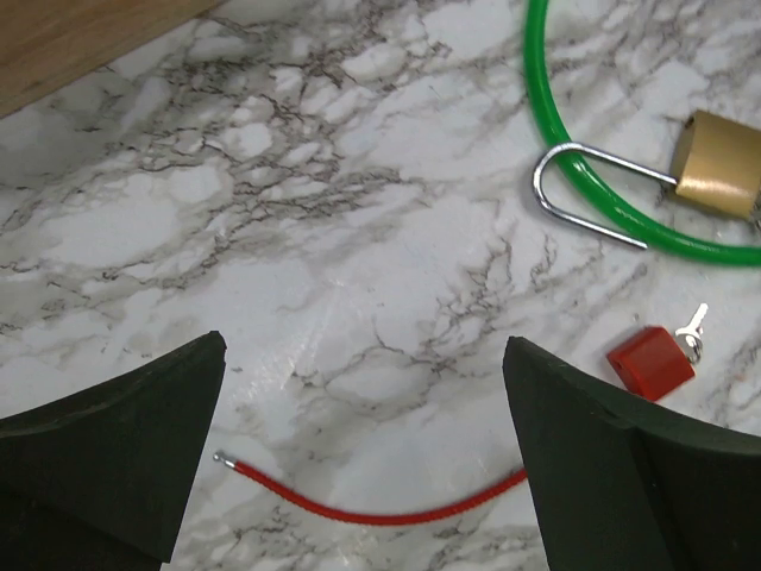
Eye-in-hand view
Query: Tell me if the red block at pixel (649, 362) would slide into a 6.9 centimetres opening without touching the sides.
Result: Yes
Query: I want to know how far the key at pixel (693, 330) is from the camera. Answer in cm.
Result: 27.0 centimetres
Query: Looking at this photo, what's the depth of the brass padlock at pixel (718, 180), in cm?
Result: 26.5 centimetres
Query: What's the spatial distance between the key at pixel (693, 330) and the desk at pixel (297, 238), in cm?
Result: 23.9 centimetres
